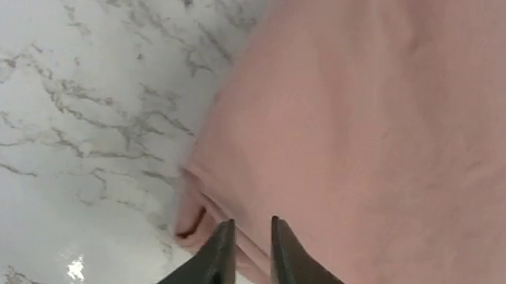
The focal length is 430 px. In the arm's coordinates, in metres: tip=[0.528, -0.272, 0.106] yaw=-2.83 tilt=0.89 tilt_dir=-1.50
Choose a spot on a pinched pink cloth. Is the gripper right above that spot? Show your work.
Pinched pink cloth: at (407, 106)
Where the gripper would land: (209, 208)
Error right in the picture ≈ 0.105 m
Error up in the picture ≈ 0.055 m
Picture right, in the arm's axes = (cos(yaw), sin(yaw)) = (cos(-2.83), sin(-2.83)) = (-0.952, -0.307)
Picture up, in the arm's axes = (-sin(yaw), cos(yaw)) = (0.307, -0.952)
Move = error right × picture right + error up × picture up = 0.105 × (-0.952, -0.307) + 0.055 × (0.307, -0.952) = (-0.083, -0.085) m
Target = tip + move = (0.528, -0.272) + (-0.083, -0.085) = (0.445, -0.357) m
Distance to move = √((-0.083)² + (-0.085)²) = 0.119 m
Lined up (within 0.02 m)? 0.119 ≥ 0.02, so no
